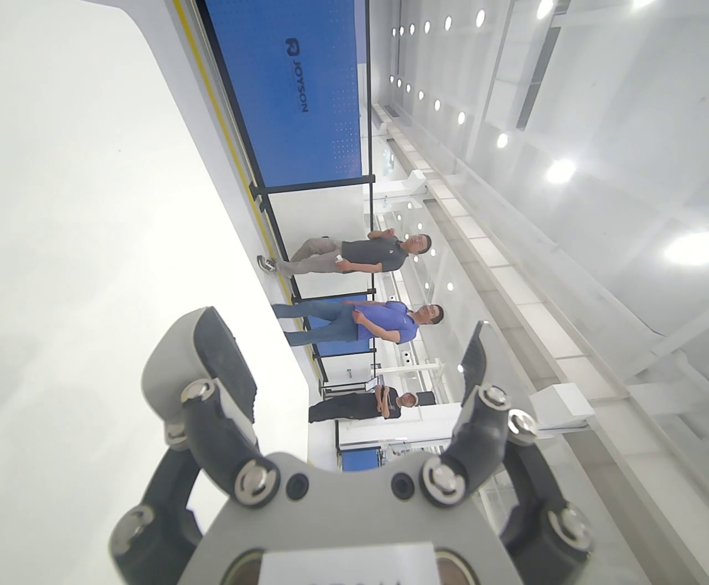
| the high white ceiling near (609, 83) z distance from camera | 2479 millimetres |
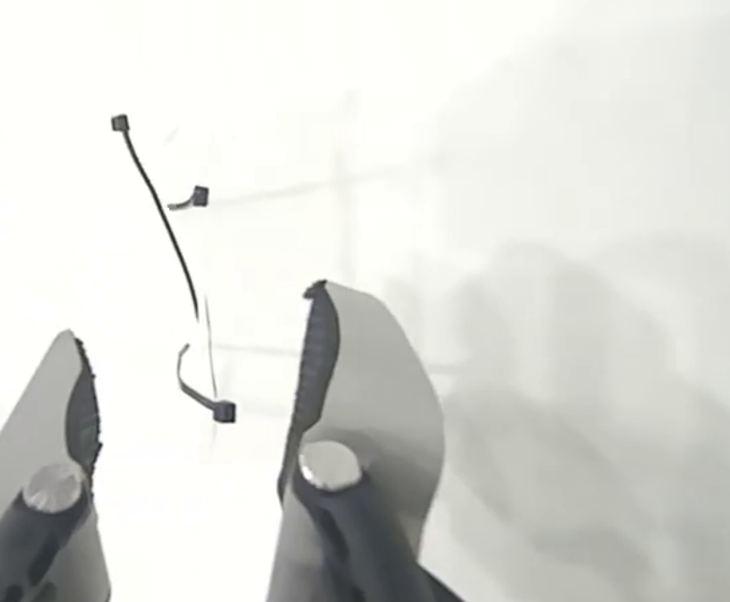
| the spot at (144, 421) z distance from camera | 256 millimetres |
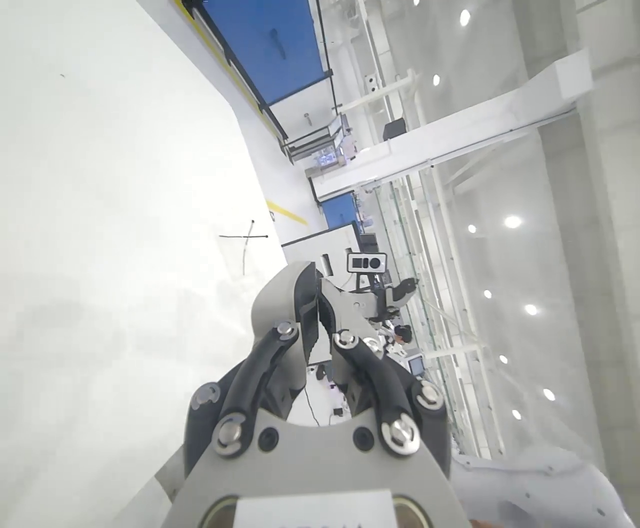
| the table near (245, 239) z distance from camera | 435 millimetres |
